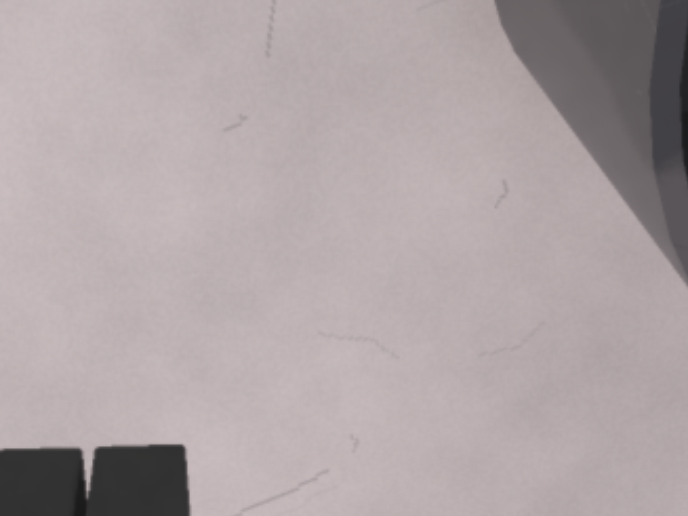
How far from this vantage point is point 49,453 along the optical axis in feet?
0.269

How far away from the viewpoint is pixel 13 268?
200mm

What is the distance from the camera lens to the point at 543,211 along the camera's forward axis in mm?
217

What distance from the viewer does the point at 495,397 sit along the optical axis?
0.751 ft

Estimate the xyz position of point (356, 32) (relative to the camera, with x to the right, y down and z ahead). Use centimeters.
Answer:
(0.2, -3.7, 19.8)

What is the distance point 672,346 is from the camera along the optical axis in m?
0.233

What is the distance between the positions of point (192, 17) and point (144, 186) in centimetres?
3.0

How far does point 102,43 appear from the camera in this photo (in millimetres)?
190

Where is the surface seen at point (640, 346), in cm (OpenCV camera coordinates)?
(5.5, 1.6, 23.1)

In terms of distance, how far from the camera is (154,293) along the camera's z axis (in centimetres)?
20.7

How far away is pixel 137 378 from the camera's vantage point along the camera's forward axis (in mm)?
213

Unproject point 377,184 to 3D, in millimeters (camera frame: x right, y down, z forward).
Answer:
(6, -13, 209)

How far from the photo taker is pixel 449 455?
23.1 centimetres
